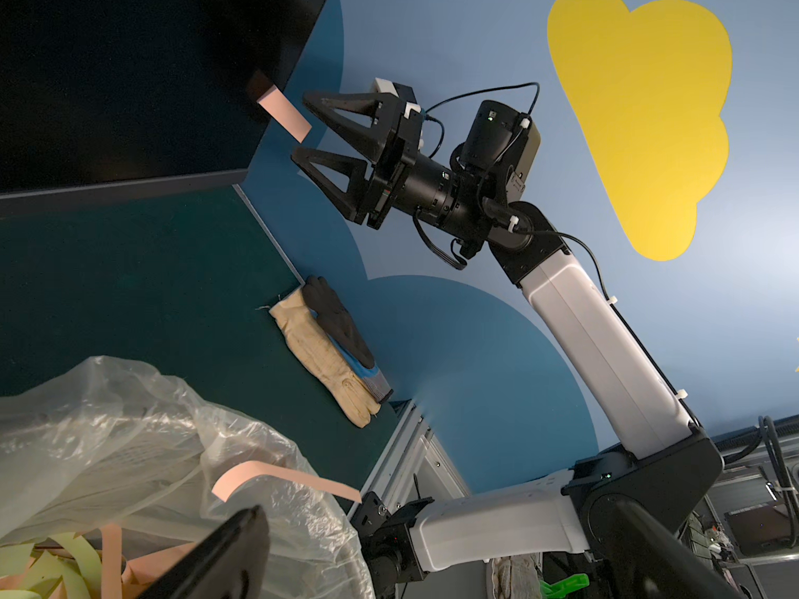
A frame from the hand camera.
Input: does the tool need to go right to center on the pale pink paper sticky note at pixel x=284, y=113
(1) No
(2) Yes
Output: 1
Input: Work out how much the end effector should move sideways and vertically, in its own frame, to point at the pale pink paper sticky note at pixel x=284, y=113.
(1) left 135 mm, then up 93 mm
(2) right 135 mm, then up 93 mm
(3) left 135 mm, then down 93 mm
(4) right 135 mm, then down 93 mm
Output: 1
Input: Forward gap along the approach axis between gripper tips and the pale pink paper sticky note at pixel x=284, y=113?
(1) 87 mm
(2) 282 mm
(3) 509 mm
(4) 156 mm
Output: 2
